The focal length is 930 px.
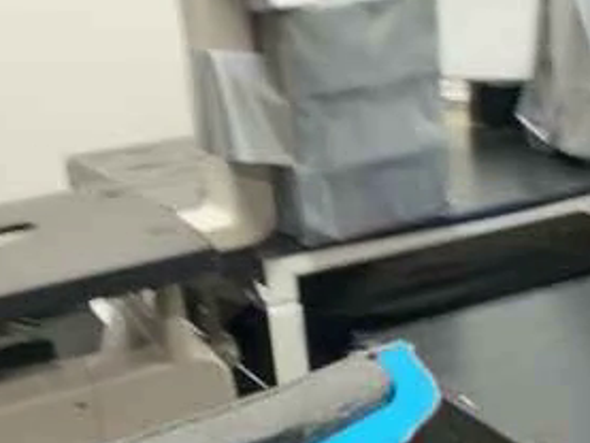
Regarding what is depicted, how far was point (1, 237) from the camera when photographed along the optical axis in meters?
0.435

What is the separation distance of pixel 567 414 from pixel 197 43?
25.7 centimetres

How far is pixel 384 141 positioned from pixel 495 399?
0.680 ft

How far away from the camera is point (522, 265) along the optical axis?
0.553 m

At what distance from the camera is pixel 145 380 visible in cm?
39.7

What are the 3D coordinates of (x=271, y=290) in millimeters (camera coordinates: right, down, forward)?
(-11, 33, 442)

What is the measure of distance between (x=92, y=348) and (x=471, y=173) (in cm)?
26.8

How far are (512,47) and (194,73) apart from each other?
30.5 centimetres

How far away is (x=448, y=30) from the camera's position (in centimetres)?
72.3

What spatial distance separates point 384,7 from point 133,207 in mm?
152

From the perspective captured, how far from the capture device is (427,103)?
0.453 m

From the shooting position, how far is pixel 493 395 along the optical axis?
0.857 feet

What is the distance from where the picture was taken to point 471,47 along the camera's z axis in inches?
27.73

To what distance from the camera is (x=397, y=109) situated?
445 mm

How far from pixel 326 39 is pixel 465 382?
0.202 meters

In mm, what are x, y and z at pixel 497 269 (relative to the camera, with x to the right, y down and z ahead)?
(120, 29, 549)

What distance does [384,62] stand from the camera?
437 millimetres

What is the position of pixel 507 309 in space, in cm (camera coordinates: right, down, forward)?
(7.5, 3.1, 32.5)
